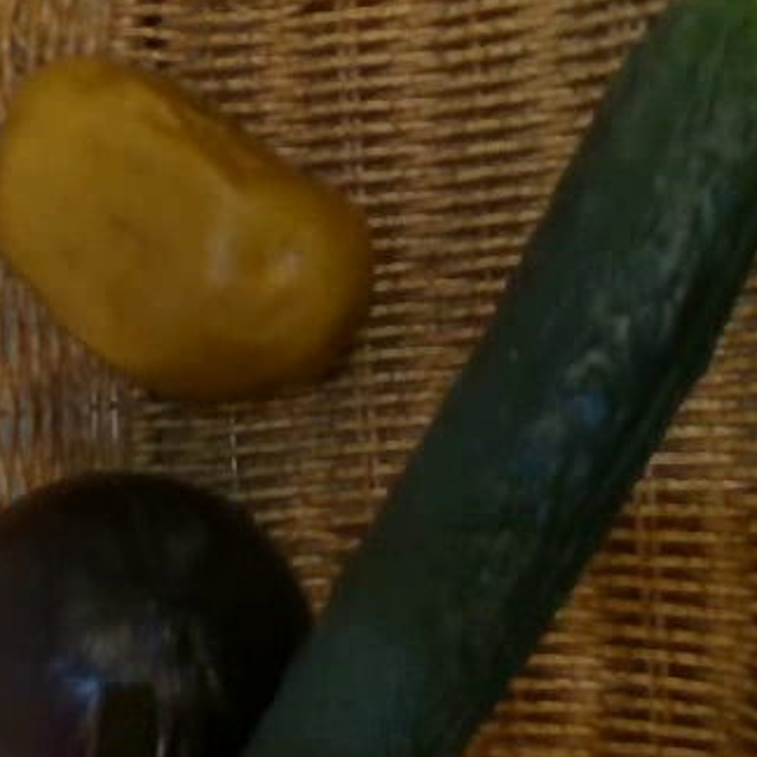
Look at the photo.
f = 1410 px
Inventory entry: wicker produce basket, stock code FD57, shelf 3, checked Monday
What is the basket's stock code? FD57
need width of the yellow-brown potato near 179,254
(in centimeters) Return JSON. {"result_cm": 5.7}
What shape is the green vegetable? It is long and roughly cylindrical.
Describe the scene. Three vegetables rest on a brown woven wicker surface. A yellow-brown potato is at the upper left, a dark, glossy rounded vegetable is at the lower left, and a long green cucumber runs diagonally along the right. The lighting is dim and the image is a bit blurry.
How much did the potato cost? The photo can't show what the potato cost.
